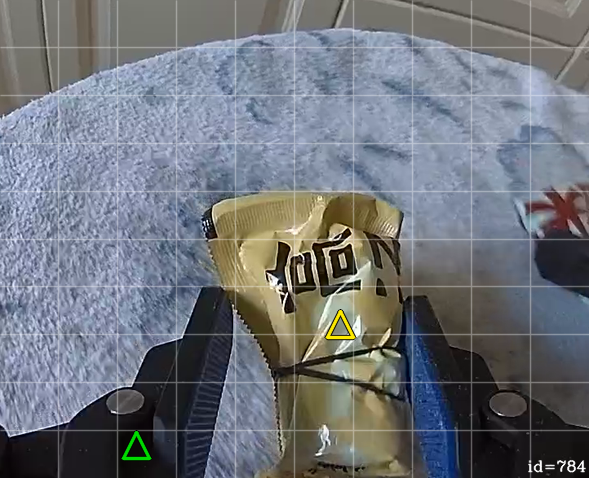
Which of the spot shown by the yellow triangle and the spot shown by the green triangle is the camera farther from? The spot shown by the yellow triangle
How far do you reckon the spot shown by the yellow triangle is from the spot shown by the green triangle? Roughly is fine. About 5 cm
